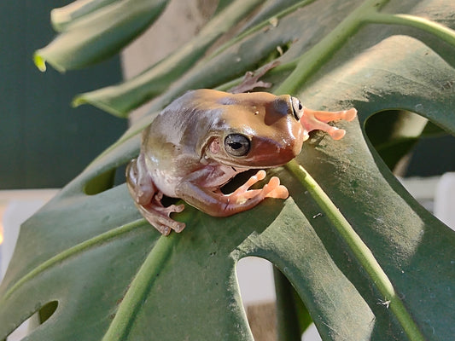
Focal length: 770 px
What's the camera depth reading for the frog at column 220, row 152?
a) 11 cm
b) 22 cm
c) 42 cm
b
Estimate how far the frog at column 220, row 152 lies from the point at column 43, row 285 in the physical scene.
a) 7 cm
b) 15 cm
a
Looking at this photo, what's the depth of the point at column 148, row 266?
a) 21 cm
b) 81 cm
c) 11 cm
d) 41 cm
a
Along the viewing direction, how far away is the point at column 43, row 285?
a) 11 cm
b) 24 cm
b
